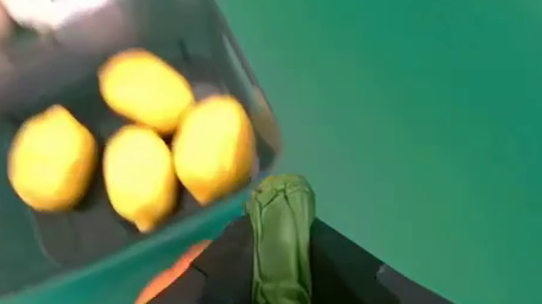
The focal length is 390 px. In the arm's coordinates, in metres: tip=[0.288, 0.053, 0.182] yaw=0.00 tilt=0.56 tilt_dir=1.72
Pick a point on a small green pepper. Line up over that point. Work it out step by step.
Small green pepper: at (279, 253)
Where the gripper would land: (278, 236)
Gap right in the image ≈ 0.000 m
Gap up in the image ≈ -0.005 m
Image right, in the arm's axes = (cos(yaw), sin(yaw)) = (cos(0.00), sin(0.00)) = (1.000, 0.000)
Image up, in the arm's axes = (-sin(yaw), cos(yaw)) = (0.000, 1.000)
Move = gap right · image right + gap up · image up = 0.000 · (1.000, 0.000) + (-0.005) · (0.000, 1.000) = (0.000, -0.005) m
Goal = tip + move = (0.288, 0.053) + (0.000, -0.005) = (0.288, 0.048) m
Distance to move = √(0.000² + (-0.005)²) = 0.005 m
Lined up already (within 0.02 m)? 0.005 < 0.02, so yes
